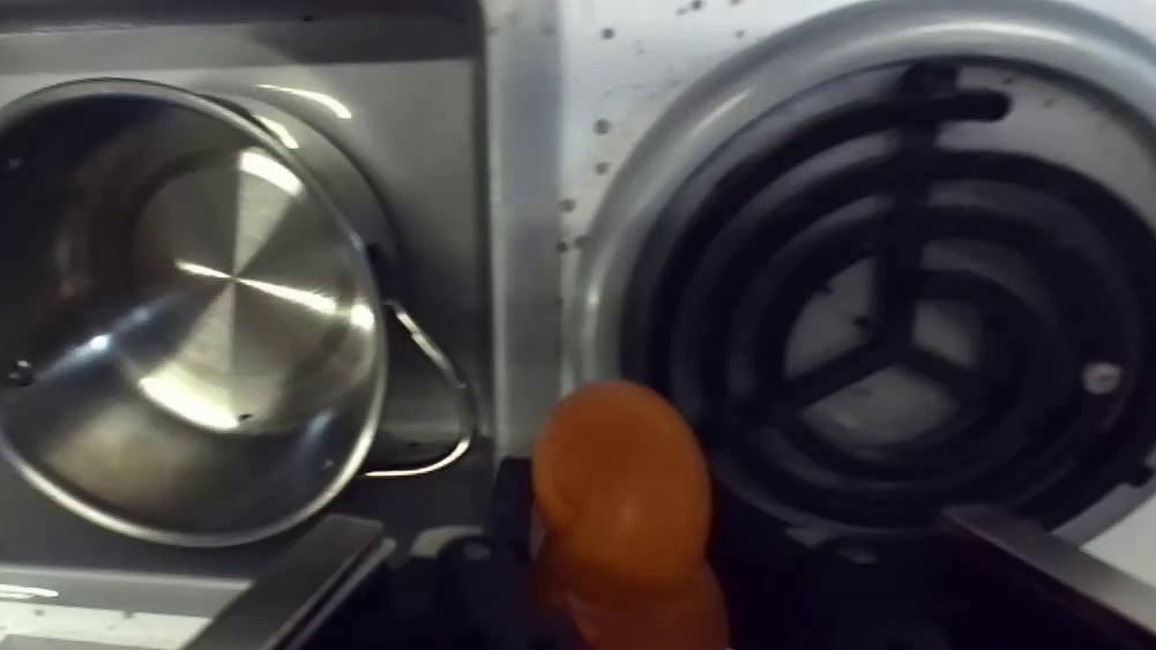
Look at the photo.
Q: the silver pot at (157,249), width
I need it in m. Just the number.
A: 0.134
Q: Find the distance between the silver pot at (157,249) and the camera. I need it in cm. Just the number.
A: 27.5
